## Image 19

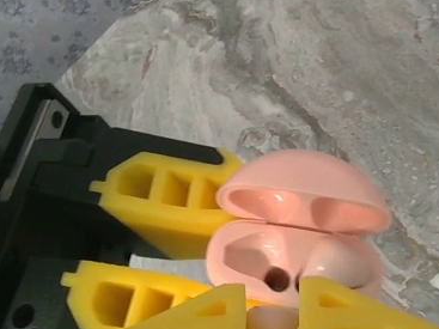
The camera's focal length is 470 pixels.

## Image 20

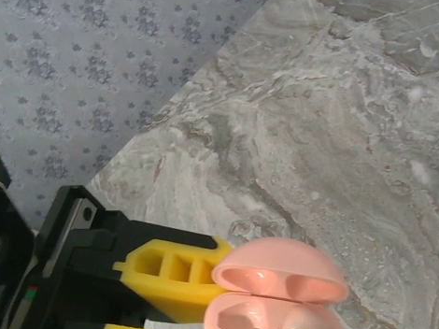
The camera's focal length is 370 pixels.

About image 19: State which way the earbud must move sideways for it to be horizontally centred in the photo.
left
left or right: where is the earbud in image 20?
right
